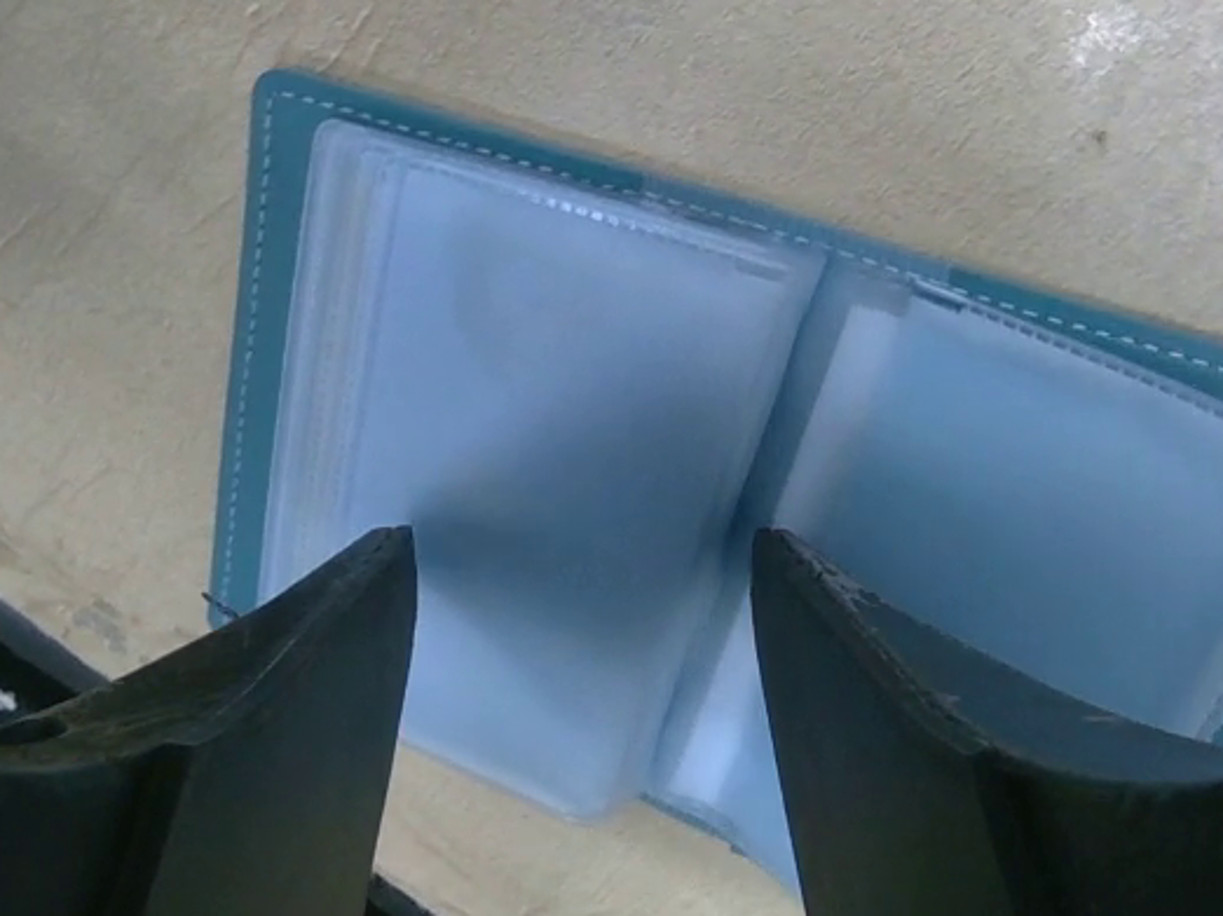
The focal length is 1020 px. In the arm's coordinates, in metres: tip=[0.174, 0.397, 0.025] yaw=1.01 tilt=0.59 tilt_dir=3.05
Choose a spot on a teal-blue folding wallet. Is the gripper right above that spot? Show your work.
Teal-blue folding wallet: pixel (584, 366)
Going straight down, the gripper lands at: (584, 556)
Error right in the image ~ 0.001 m
Error up in the image ~ 0.029 m
Image right, in the arm's axes = (cos(yaw), sin(yaw)) = (cos(1.01), sin(1.01)) = (0.532, 0.847)
Image up, in the arm's axes = (-sin(yaw), cos(yaw)) = (-0.847, 0.532)
Move = error right * image right + error up * image up = 0.001 * (0.532, 0.847) + 0.029 * (-0.847, 0.532) = (-0.024, 0.016) m
Target = tip + move = (0.174, 0.397) + (-0.024, 0.016) = (0.150, 0.413) m
Distance to move = sqrt((-0.024)**2 + 0.016**2) = 0.029 m
Lined up (within 0.02 m)? 0.029 >= 0.02, so no
